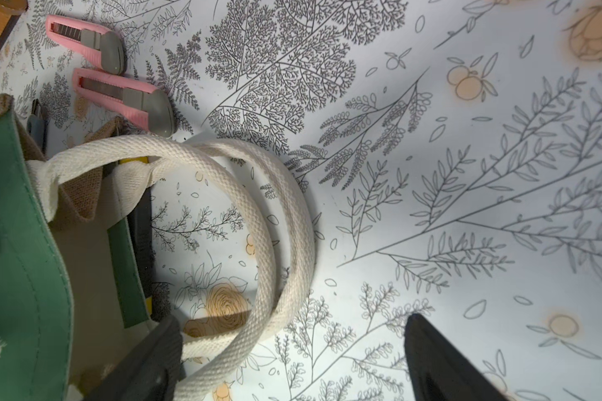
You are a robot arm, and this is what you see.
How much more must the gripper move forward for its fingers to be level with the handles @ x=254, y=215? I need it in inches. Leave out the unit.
3.1
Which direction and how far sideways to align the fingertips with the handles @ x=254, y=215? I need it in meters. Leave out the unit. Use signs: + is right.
-0.023
